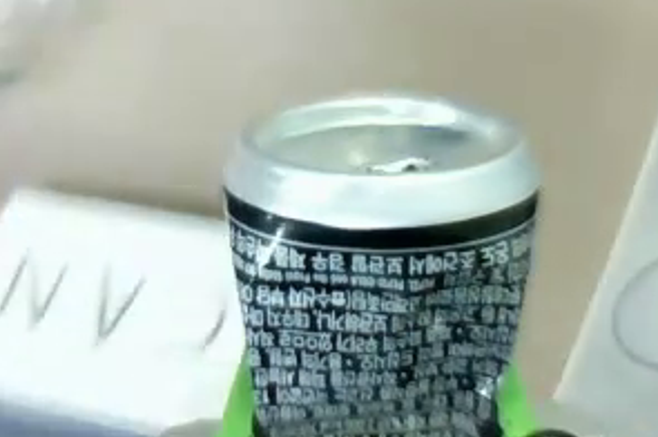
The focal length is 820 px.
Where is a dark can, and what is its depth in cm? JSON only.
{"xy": [382, 346], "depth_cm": 11.4}
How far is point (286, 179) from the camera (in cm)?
11.1
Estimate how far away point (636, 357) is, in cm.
137.8
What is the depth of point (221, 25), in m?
0.349
